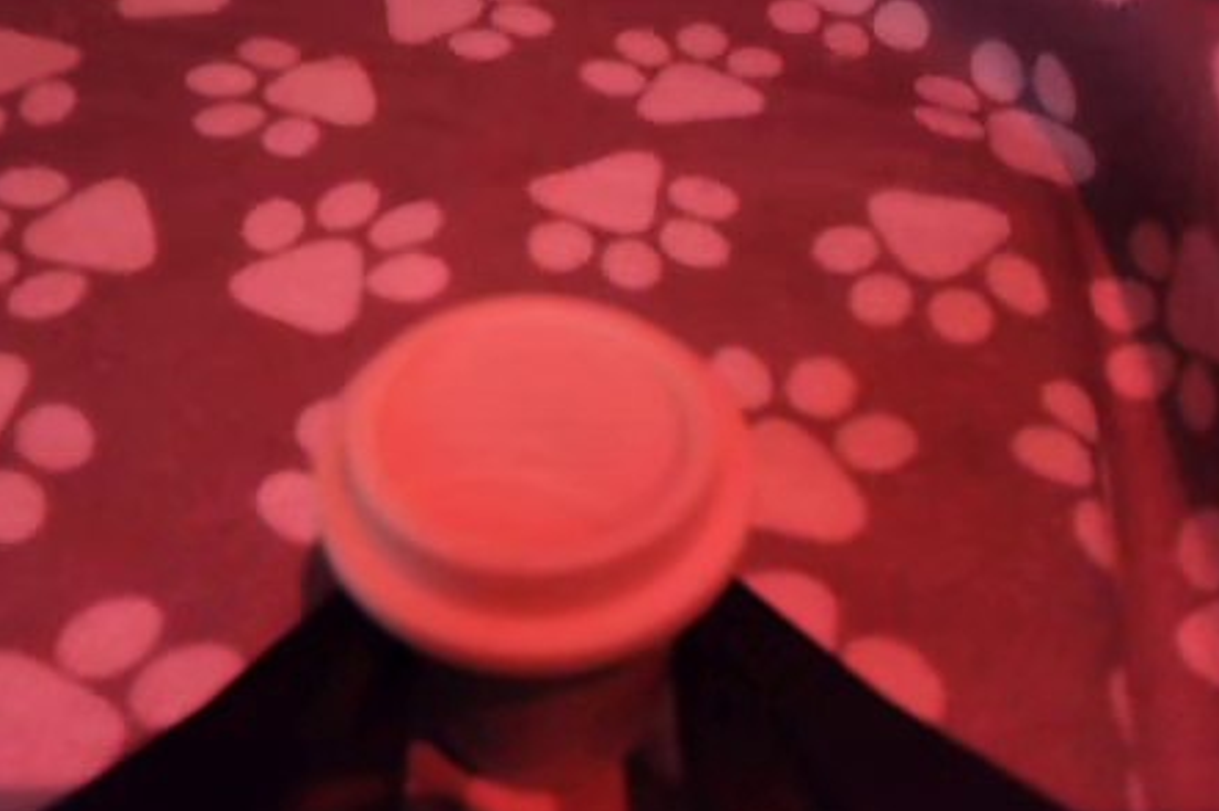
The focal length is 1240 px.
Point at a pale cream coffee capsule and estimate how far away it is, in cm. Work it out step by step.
Position in the image: (539, 456)
Endpoints: (318, 484), (748, 484)
Size in the image = 748 - 318 = 430 px
Real size ~ 3.5 cm
Distance = focal length * real size / size in the image = 1240 * 3.5 / 430 = 10.1 cm
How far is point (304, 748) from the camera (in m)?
0.09
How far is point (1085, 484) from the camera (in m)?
0.16
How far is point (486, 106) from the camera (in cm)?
21.0
